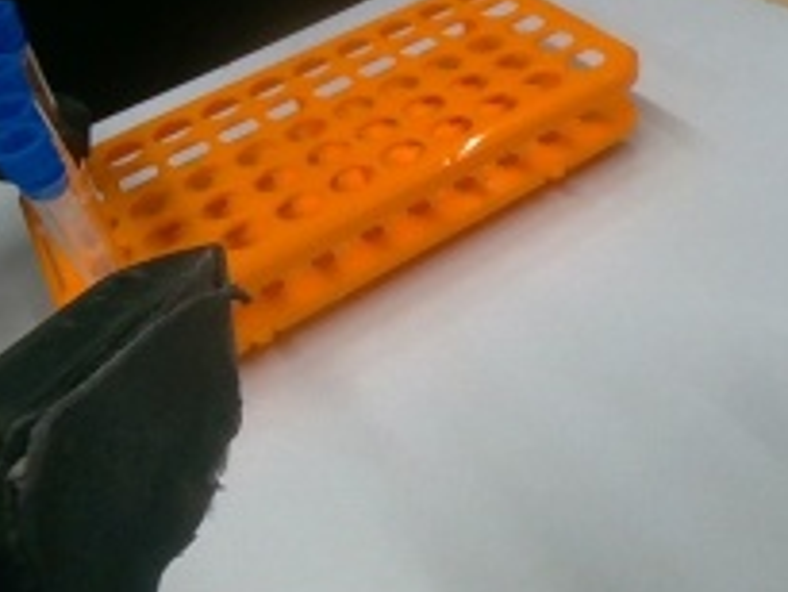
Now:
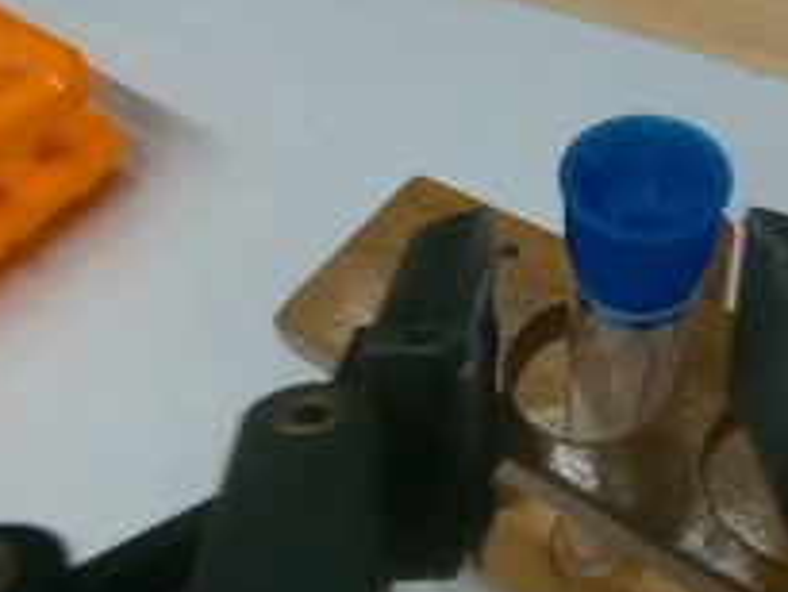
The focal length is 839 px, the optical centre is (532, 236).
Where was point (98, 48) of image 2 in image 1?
hidden
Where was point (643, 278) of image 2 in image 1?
out of view
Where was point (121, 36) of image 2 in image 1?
hidden
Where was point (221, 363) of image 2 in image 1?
[712, 275]
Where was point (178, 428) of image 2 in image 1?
[685, 310]
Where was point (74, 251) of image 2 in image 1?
[594, 186]
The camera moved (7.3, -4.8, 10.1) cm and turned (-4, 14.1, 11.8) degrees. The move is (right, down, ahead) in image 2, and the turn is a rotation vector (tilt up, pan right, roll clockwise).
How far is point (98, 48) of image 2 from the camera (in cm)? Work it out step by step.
Match in image 1: hidden, so can't triangulate
Depth by eye ≈ 33.4 cm
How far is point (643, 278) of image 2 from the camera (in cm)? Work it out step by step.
Match in image 1: out of view, so can't triangulate
Depth by eye ≈ 8.1 cm
